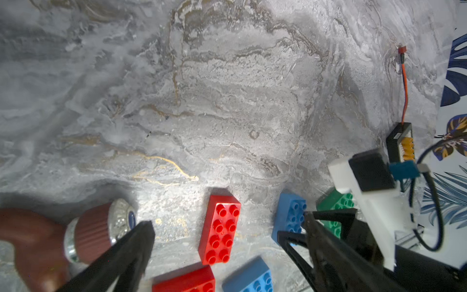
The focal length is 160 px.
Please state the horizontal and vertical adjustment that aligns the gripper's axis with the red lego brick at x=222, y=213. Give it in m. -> 0.01m to the left and 0.06m down
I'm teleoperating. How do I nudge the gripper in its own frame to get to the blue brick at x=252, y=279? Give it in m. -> 0.03m to the right, 0.16m down and 0.05m forward
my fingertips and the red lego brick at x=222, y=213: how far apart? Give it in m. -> Approx. 0.08m
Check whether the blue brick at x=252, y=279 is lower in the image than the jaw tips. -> Yes
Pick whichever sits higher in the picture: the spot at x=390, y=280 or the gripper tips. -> The gripper tips
